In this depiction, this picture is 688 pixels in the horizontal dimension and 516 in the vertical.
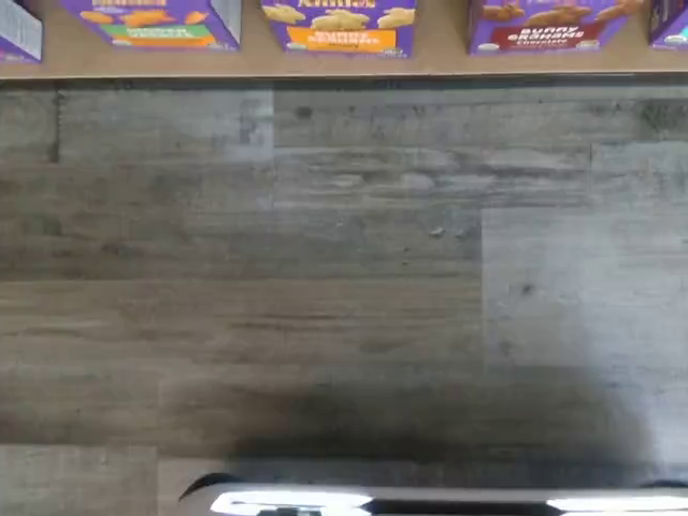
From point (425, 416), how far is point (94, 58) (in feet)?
1.809

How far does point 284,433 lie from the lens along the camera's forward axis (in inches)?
30.60

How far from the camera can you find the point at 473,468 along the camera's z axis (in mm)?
764

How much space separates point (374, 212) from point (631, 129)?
31.0 cm

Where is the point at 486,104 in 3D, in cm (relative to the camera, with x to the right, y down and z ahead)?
(15.6, -19.4, 76.4)

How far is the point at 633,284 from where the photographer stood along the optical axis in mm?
752

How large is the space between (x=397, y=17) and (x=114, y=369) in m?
0.520

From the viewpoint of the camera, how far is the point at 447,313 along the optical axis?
2.508ft

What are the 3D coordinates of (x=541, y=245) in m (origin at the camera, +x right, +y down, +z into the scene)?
(0.220, -0.028, 0.759)

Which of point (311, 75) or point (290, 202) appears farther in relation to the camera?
point (290, 202)

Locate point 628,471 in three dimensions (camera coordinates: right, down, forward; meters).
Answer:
(0.317, 0.232, 0.754)

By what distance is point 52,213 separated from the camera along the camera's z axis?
31.34 inches

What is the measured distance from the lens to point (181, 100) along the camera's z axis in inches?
30.90

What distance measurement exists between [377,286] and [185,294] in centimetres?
23.3

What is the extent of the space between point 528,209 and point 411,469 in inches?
13.21

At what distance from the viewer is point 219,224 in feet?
2.566

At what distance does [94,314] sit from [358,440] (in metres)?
0.355

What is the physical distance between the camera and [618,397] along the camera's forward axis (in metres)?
0.753

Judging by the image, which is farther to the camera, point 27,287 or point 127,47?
point 27,287

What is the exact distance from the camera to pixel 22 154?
2.617ft

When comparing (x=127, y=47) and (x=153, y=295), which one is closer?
(x=127, y=47)
